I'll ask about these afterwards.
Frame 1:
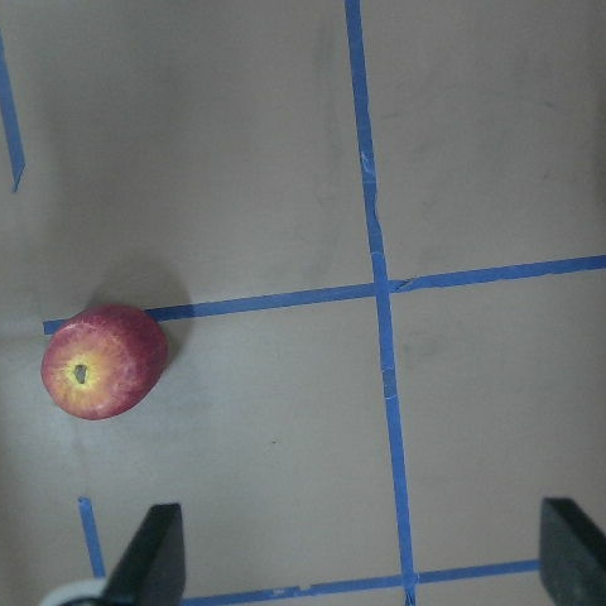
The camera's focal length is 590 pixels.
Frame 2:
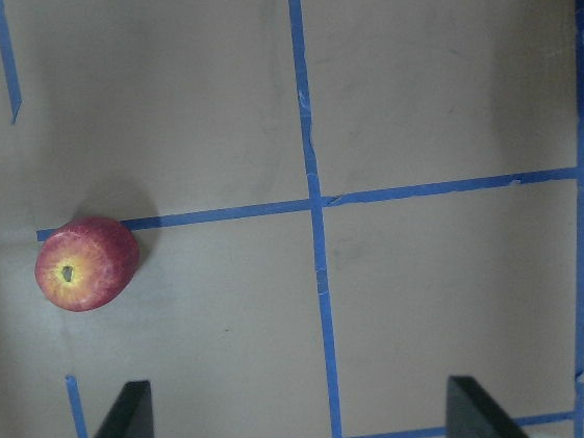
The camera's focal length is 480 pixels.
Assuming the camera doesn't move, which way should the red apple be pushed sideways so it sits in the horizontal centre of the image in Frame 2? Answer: Right
